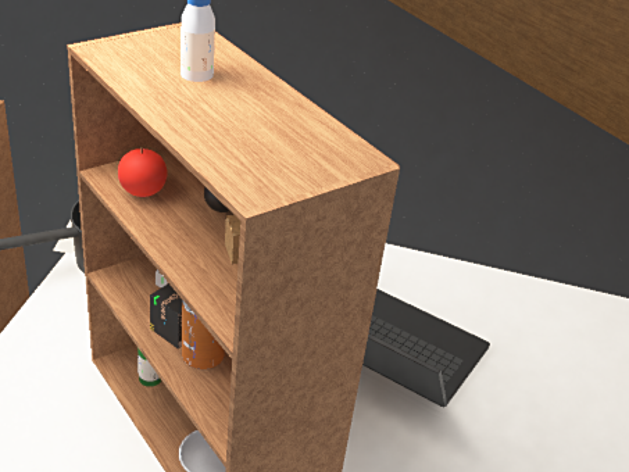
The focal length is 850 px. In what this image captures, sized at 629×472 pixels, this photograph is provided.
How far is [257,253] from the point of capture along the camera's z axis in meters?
0.945

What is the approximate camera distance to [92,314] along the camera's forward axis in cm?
150.2

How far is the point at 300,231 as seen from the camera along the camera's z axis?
0.969 m

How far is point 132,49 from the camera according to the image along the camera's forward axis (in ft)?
3.965

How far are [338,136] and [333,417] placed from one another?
1.398 feet

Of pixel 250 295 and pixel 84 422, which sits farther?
pixel 84 422

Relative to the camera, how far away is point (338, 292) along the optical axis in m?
1.078

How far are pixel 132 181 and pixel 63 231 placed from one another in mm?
520

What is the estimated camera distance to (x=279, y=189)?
0.955 meters

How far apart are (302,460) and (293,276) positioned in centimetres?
37.6

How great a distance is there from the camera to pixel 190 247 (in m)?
1.192

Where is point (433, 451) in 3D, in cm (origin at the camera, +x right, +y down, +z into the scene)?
(20.5, 37.4, 150.0)

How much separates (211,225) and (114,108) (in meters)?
0.247

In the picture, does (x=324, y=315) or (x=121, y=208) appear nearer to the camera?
(x=324, y=315)

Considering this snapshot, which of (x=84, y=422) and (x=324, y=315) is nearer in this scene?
(x=324, y=315)

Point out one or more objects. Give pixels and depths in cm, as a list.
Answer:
- bottle (197, 36): 110.6 cm
- laptop (422, 343): 169.8 cm

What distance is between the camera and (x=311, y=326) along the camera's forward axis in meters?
1.085

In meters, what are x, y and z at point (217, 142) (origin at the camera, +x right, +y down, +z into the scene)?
(-0.118, -0.114, 1.024)
